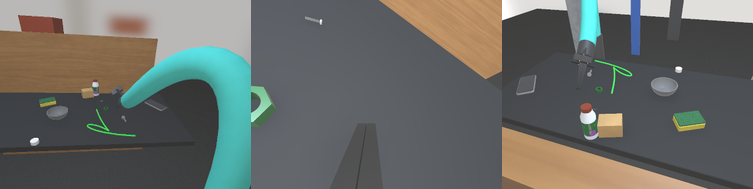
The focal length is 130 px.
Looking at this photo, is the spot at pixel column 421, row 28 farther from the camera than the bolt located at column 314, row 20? yes
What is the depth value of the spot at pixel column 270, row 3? roughly 14.6 cm
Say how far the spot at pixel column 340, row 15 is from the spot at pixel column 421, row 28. roughly 40.3 cm
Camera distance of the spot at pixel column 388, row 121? roughly 13.7 cm
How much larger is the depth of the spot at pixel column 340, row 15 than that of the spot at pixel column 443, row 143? roughly 2.9 cm
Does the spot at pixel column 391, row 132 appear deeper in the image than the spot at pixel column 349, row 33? no
